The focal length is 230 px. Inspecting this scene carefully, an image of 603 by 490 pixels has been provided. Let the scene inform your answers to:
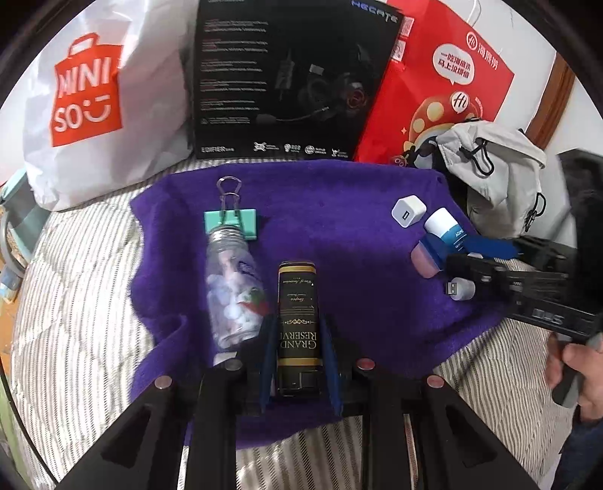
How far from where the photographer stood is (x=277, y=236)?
0.200 m

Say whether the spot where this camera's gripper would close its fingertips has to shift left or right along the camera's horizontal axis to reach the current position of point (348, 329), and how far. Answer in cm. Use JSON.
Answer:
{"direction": "right", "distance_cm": 3.8}

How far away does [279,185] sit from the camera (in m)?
0.220

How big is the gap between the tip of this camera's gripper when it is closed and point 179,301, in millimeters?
76

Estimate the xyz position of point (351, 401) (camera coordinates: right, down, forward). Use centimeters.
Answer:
(1.7, 4.4, 6.2)

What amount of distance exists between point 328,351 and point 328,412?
0.061 m

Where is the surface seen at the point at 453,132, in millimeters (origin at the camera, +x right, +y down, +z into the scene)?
(194, -161, 207)

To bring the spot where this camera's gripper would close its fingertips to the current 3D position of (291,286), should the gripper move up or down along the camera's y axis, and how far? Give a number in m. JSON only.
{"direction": "up", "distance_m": 0.021}

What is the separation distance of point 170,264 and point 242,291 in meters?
0.059

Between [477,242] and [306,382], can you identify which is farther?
[477,242]

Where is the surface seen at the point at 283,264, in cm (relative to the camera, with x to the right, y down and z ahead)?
(-0.9, 0.2, 13.8)

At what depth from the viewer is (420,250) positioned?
0.648ft

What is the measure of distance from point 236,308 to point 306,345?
44 millimetres

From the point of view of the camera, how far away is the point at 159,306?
0.384ft

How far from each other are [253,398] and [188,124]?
0.278 metres

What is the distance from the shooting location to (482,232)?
0.899 feet

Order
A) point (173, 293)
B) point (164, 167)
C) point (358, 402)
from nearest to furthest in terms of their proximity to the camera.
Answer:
point (358, 402), point (173, 293), point (164, 167)

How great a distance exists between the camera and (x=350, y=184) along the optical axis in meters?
0.245

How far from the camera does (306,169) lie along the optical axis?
0.724 feet

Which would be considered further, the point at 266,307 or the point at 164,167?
the point at 164,167

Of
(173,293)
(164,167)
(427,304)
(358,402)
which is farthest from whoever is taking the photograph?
(164,167)

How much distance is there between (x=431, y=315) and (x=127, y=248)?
28.7 cm

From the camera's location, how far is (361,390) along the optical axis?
0.220 feet

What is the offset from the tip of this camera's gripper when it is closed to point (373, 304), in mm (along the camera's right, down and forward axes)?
(62, 0, 50)

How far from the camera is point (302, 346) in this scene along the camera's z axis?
0.110 meters

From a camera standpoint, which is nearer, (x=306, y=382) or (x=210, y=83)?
(x=306, y=382)

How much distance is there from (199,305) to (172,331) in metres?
0.039
